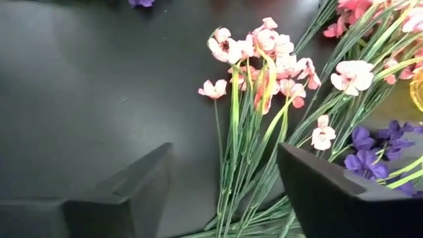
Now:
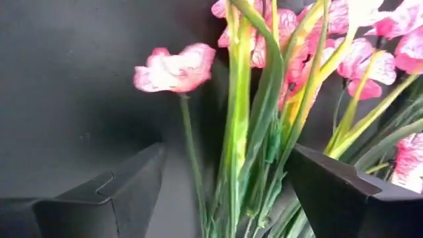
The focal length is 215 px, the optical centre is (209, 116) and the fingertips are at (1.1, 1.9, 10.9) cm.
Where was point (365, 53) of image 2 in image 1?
[292, 84]
